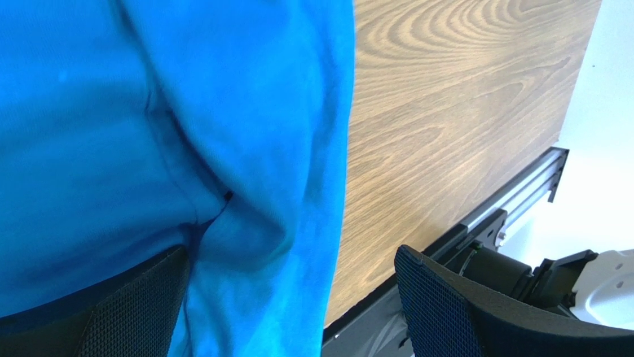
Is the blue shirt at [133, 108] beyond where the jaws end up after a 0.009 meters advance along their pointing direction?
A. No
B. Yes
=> B.
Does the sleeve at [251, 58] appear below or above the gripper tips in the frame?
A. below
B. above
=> B.
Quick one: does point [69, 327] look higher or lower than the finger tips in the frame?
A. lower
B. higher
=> A.
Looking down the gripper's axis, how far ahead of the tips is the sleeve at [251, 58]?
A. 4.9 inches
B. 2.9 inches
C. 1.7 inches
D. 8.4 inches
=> C.
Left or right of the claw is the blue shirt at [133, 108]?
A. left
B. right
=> A.
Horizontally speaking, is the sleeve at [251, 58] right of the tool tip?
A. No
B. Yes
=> A.
